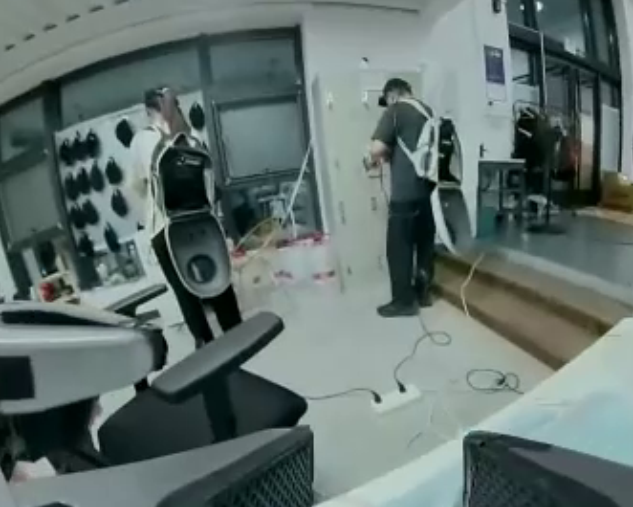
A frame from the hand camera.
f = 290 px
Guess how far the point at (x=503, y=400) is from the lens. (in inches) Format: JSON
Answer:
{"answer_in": 37.7}
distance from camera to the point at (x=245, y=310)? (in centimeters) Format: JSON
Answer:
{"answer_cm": 238.7}
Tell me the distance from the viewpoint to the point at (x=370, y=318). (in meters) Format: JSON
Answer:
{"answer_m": 1.910}
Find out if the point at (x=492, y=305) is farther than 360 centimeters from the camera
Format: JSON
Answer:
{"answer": false}
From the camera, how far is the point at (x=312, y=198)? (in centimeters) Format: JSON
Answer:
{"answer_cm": 297.0}
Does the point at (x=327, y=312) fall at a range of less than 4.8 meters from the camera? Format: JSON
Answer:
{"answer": true}
